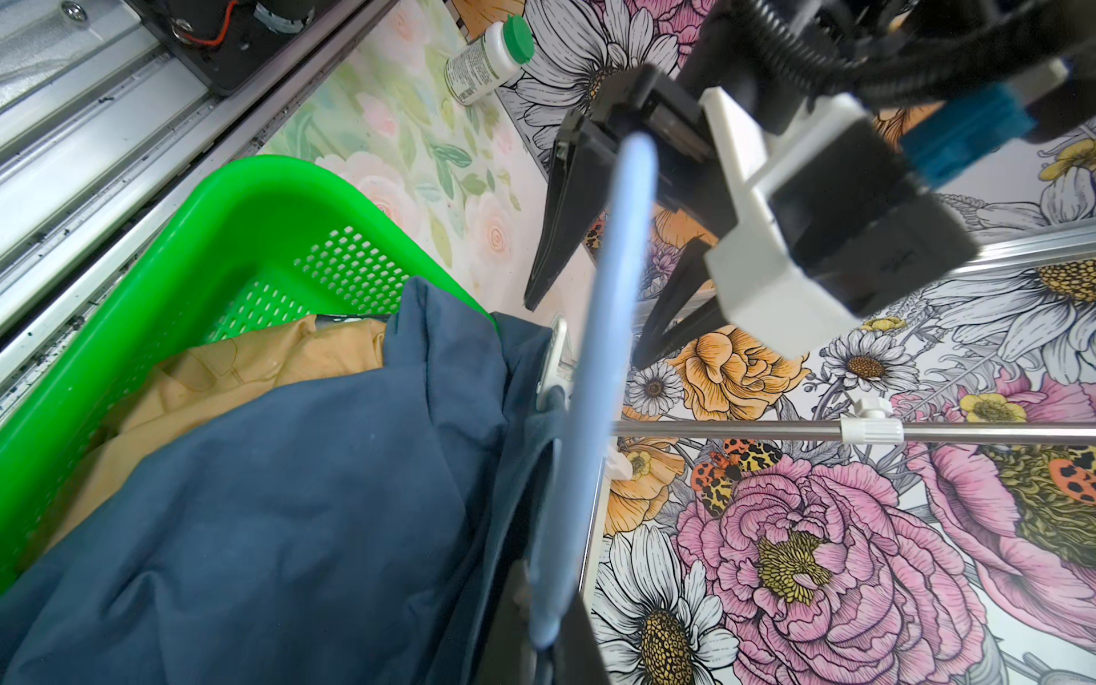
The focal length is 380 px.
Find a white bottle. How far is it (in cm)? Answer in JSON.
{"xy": [481, 67], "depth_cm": 43.6}
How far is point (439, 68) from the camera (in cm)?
45.7
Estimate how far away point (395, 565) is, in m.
0.23
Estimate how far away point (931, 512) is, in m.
0.52
